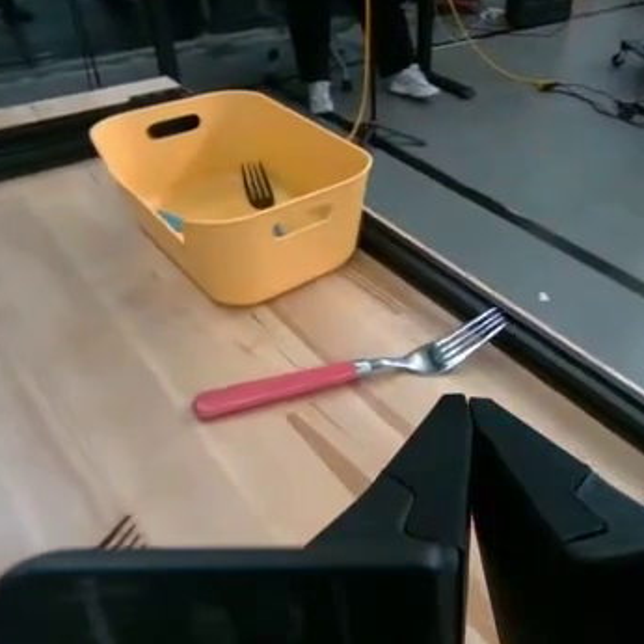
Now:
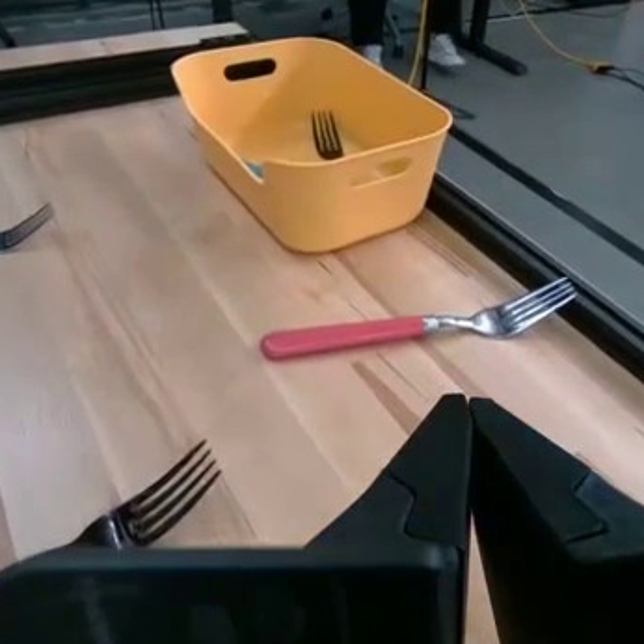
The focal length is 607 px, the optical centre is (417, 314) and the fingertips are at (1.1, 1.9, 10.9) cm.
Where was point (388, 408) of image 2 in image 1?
[323, 459]
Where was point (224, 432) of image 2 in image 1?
[153, 501]
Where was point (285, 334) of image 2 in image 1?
[217, 392]
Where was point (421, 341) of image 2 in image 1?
[355, 386]
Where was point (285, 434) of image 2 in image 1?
[218, 496]
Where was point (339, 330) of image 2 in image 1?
[272, 382]
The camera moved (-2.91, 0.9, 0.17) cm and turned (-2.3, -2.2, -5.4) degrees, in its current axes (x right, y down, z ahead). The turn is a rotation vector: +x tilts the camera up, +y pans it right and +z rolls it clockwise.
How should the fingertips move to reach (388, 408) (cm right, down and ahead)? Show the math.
Match in image 1: (323, 459)
Lens distortion: small
With the camera's turn undone = (323, 459) rotated by (2.3, 2.2, 5.4) degrees = (336, 425)
Disparity in x = 336 - 388 = -52 px
Pixels from centre = 336 - 417 = -81 px
Depth = (focal length * move right - pixels from centre * move ahead) / disparity = (607 * (-2.91) - (-81) * 0.17) / (-52) = (-1766.37 - (-13.77)) / (-52) = -1752.6 / (-52) = 33.7 cm
Right of the camera = (x - centre x) * depth / focal length = (388 - 417) * 33.7 / 607 = -1.6 cm
Down from the camera = (y - centre y) * depth / focal length = (408 - 314) * 33.7 / 607 = 5.2 cm
From the fingertips = (right, down, depth) - fingertips = (-1.6, 5.2, 33.7) - (1.1, 1.9, 10.9) = (-2.7, 3.3, 22.8) cm
Between the fingers? no
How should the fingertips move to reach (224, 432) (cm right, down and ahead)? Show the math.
Match in image 1: (153, 501)
Lens distortion: small
With the camera's turn undone = (153, 501) rotated by (2.3, 2.2, 5.4) degrees = (168, 448)
Disparity in x = 168 - 224 = -56 px
Pixels from centre = 168 - 417 = -249 px
Depth = (focal length * move right - pixels from centre * move ahead) / disparity = (607 * (-2.91) - (-249) * 0.17) / (-56) = (-1766.37 - (-42.33)) / (-56) = -1724.04 / (-56) = 30.8 cm
Right of the camera = (x - centre x) * depth / focal length = (224 - 417) * 30.8 / 607 = -9.8 cm
Down from the camera = (y - centre y) * depth / focal length = (432 - 314) * 30.8 / 607 = 6.0 cm
From the fingertips = (right, down, depth) - fingertips = (-9.8, 6.0, 30.8) - (1.1, 1.9, 10.9) = (-10.9, 4.1, 19.9) cm
Between the fingers? no
